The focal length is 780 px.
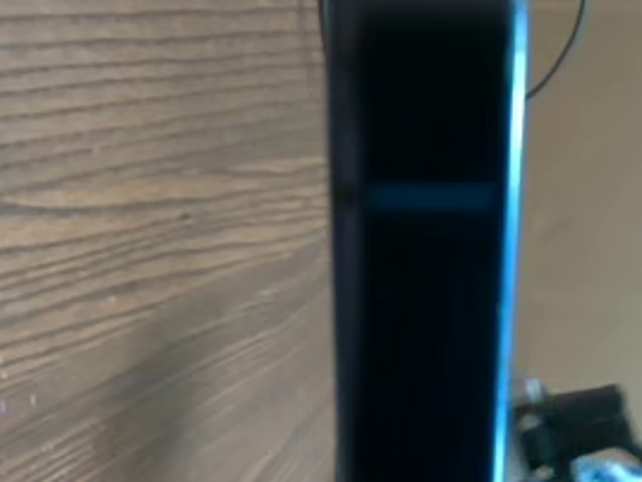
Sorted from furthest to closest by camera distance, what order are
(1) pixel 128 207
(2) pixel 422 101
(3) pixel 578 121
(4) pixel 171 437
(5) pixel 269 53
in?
(3) pixel 578 121 > (5) pixel 269 53 > (4) pixel 171 437 > (1) pixel 128 207 > (2) pixel 422 101

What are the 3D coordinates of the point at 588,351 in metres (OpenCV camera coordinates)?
(0.357, 0.147, 1.001)

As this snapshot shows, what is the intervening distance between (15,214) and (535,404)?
0.182 m

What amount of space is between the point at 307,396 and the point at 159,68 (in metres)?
0.242

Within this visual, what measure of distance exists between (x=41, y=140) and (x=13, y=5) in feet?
0.132

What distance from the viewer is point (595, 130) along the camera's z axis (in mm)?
948

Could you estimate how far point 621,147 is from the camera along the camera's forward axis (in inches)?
36.94

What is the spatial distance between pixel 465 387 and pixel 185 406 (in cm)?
31.3

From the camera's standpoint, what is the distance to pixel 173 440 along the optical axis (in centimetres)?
34.5

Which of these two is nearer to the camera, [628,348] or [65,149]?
[65,149]

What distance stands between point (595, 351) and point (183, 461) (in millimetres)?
773

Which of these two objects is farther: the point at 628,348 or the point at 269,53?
the point at 628,348

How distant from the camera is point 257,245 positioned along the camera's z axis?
0.405 m

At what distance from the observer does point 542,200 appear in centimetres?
98.9

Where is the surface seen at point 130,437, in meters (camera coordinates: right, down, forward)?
(-0.074, 0.078, 0.316)

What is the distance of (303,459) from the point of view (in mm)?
485

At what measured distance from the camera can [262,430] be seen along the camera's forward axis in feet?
1.398

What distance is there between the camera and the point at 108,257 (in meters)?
0.295

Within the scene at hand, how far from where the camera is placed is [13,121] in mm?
249

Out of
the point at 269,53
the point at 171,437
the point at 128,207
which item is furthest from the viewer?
the point at 269,53

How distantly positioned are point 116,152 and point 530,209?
30.85 inches

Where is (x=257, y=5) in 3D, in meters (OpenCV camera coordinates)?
(-0.029, -0.112, 0.383)

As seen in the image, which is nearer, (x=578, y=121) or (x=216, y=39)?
(x=216, y=39)
